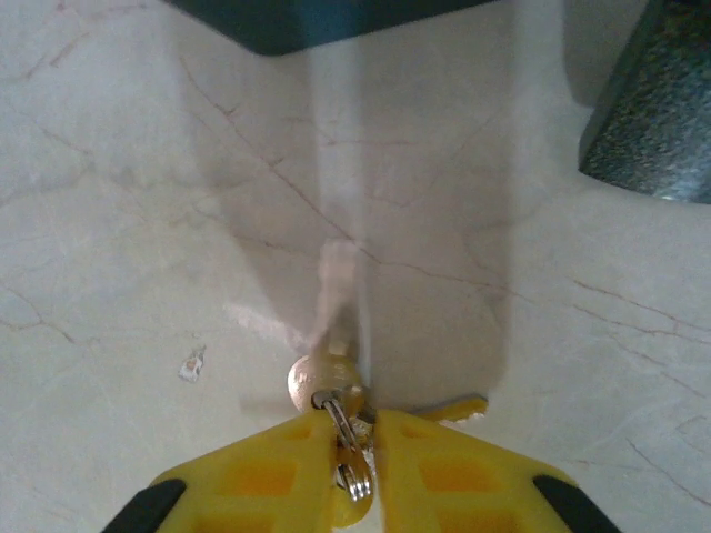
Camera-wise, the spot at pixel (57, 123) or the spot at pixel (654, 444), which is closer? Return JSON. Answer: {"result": "spot at pixel (654, 444)"}
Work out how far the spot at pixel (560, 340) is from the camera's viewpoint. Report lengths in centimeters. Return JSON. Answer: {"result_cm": 8.1}
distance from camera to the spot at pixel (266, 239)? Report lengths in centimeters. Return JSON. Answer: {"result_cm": 9.5}
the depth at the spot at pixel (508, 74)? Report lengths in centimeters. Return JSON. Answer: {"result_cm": 7.6}
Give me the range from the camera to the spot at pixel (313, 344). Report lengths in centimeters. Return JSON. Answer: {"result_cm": 9.6}
